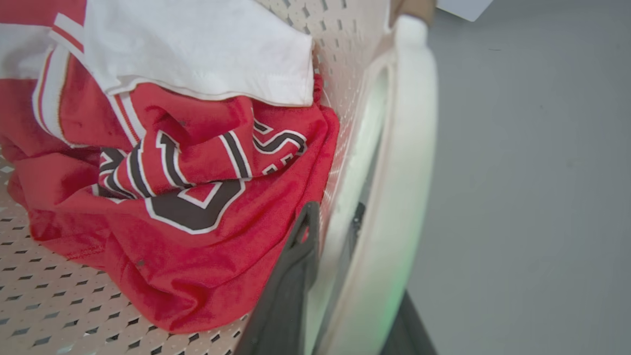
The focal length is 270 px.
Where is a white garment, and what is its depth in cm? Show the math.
Pixel: (210, 48)
Edge pixels: (84, 41), (310, 55)
Size in the image = √((310 - 84)² + (55 - 41)²) = 226 px
Real size ≈ 13.5 cm
Depth = focal length × real size / size in the image = 270 × 13.5 / 226 = 16.1 cm
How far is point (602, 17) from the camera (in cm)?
43.7
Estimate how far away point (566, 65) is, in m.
0.43
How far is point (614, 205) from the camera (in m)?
0.37
